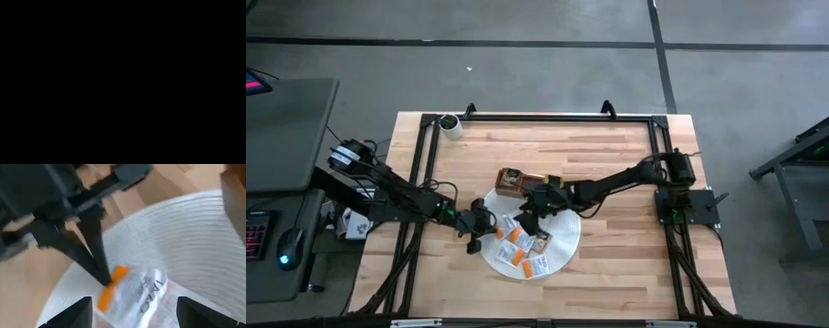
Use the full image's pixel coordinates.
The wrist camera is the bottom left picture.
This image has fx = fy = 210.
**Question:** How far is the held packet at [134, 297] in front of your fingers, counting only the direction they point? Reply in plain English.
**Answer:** The approach-axis offset between the TCP and the held packet at [134, 297] is 3.5 inches.

